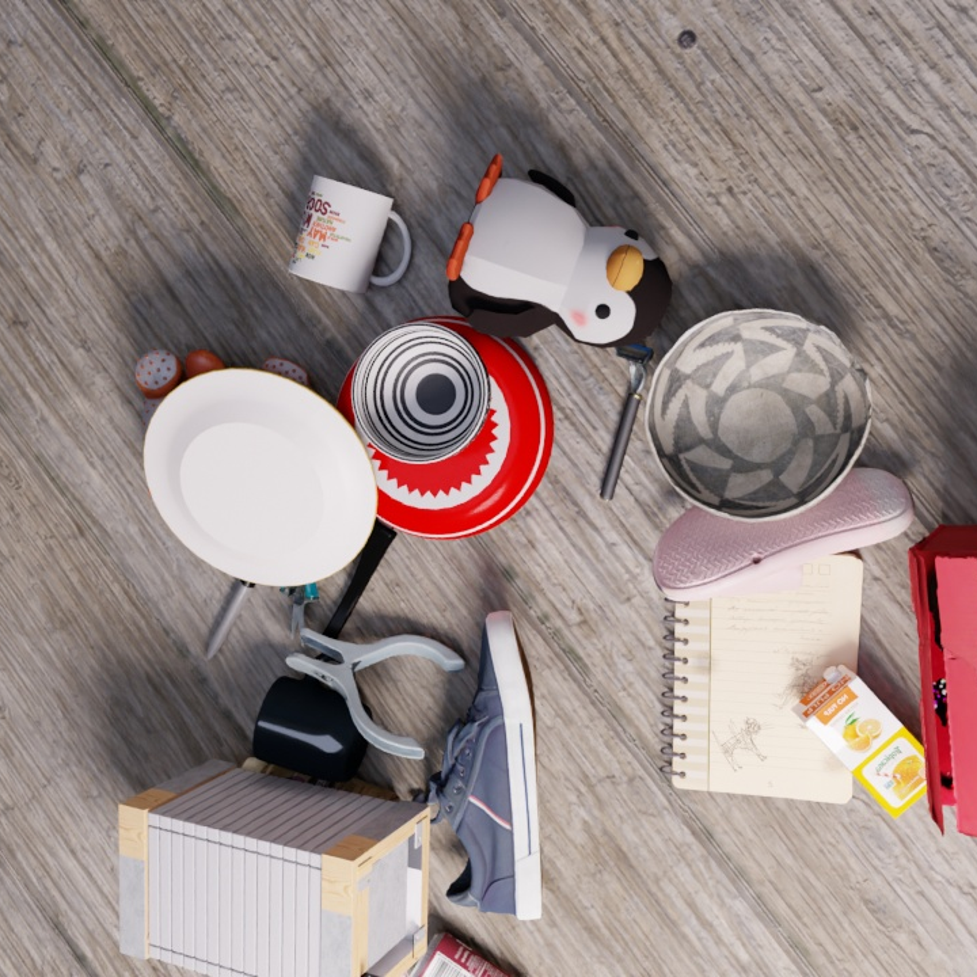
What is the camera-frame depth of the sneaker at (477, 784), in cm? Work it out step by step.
Opposite edges: (488, 614), (502, 914)
Actual size parallel to the image plane ≈ 27.9 cm
Apparent size = √((502 - 488)² + (914 - 614)²) = 300 px
Focal length ≈ 1250 px
Distance = focal length · actual size / apparent size = 1250 · 27.9 / 300 = 116.2 cm
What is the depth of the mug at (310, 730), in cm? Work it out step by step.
Opposite edges: (258, 709), (368, 748)
Actual size parallel to the image plane ≈ 11.3 cm
Apparent size = √((368 - 258)² + (748 - 709)²) = 117 px
Distance = focal length · actual size / apparent size = 1250 · 11.3 / 117 = 120.7 cm
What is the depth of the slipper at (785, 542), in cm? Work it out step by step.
Opposite edges: (652, 564), (912, 501)
Actual size parallel to the image plane ≈ 22.6 cm
Apparent size = √((912 - 652)² + (564 - 501)²) = 268 px
Distance = focal length · actual size / apparent size = 1250 · 22.6 / 268 = 105.4 cm
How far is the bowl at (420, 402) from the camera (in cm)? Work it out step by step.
Opposite edges: (420, 322), (420, 464)
Actual size parallel to the image plane ≈ 12.4 cm
Apparent size = 464 - 322 = 142 px
Distance = focal length · actual size / apparent size = 1250 · 12.4 / 142 = 109.2 cm
